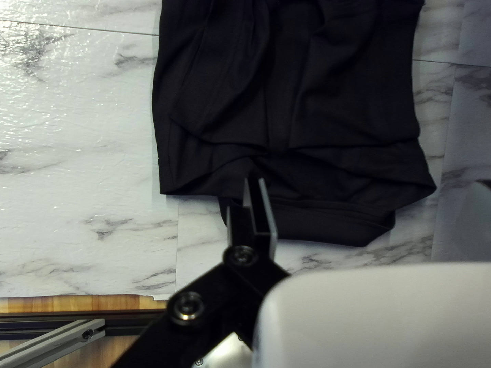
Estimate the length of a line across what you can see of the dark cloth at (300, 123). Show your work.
Real size ≈ 27.8 cm
Opposite edges: (154, 123), (418, 123)
Apparent size = 418 − 154 = 264 px
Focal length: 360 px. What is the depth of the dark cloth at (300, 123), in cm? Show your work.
Distance from the camera = focal length × real size / apparent size = 360 × 27.8 / 264 = 37.9 cm
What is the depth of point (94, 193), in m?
0.370
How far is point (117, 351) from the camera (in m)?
0.404
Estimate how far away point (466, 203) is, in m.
0.144
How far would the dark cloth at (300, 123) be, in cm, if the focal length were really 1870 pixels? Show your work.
Distance from the camera = focal length × real size / apparent size = 1870 × 27.8 / 264 = 196.9 cm
